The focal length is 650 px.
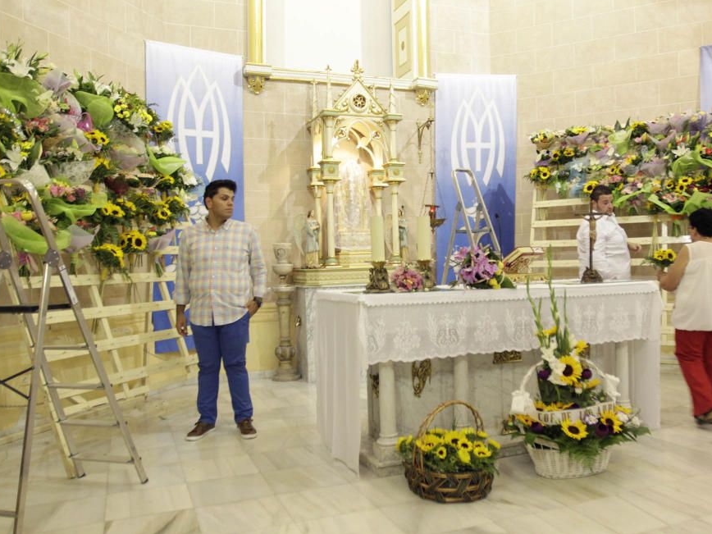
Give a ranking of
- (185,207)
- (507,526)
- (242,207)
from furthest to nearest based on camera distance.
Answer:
(242,207) → (185,207) → (507,526)

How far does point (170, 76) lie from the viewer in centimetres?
723

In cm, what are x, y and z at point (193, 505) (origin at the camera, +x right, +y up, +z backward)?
(-84, -124, -340)

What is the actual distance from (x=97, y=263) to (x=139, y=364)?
1.44 m

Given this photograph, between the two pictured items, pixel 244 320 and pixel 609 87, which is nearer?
pixel 244 320

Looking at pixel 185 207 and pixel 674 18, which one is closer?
pixel 185 207

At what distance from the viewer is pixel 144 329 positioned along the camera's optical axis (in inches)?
235

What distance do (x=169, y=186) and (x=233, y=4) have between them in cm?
314

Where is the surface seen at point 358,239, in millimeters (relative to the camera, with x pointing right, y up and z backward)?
(35, 334, -7748)

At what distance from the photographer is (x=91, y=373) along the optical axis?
18.8 ft

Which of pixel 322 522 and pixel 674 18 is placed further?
pixel 674 18

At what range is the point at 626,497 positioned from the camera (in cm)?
333

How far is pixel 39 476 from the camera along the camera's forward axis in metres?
3.97

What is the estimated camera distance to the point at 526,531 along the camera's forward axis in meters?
2.94

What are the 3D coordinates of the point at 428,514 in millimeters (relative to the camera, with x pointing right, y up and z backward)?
(358, -1220, -3181)

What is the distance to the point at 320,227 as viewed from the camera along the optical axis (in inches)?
300

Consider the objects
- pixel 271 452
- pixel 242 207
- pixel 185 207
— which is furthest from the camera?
pixel 242 207

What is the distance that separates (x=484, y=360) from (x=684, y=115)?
436cm

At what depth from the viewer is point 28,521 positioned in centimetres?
322

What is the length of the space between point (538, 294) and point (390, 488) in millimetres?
1512

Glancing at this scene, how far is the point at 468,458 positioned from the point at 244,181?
5.19m

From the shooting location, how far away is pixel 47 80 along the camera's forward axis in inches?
191

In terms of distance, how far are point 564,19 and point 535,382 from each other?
602 centimetres
